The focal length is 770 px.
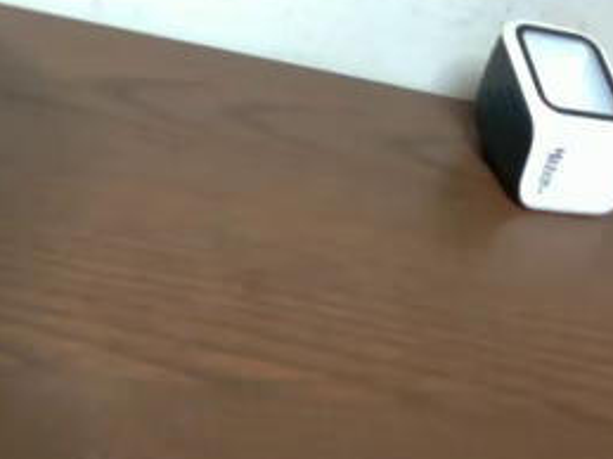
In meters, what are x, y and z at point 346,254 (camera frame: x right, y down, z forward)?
(0.022, 0.014, 0.419)

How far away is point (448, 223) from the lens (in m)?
0.470

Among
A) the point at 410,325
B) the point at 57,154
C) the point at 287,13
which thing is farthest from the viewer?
the point at 287,13

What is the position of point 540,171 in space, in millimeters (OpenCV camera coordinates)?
(151, -37, 490)

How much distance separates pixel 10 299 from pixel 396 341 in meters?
0.176

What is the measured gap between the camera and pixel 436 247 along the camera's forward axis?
0.445 metres

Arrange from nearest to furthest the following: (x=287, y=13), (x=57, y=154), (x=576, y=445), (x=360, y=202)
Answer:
(x=576, y=445)
(x=57, y=154)
(x=360, y=202)
(x=287, y=13)

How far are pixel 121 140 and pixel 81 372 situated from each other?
0.183 meters

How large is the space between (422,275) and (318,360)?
0.100m

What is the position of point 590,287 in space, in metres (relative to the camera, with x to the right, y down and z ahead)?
(0.171, 0.035, 0.452)

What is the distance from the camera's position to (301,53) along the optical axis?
0.601 m

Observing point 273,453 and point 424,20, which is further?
point 424,20

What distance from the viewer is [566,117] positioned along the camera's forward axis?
0.486 meters

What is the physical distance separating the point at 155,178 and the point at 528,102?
238mm

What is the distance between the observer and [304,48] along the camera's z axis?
59.9cm

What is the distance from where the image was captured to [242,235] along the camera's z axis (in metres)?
0.410

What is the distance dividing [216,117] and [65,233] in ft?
0.531

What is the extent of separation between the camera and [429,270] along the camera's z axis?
0.425m

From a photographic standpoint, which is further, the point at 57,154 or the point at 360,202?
the point at 360,202

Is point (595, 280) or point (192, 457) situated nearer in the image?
point (192, 457)

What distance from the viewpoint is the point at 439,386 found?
1.150 feet

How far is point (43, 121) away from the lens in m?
0.452

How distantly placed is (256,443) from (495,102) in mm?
329
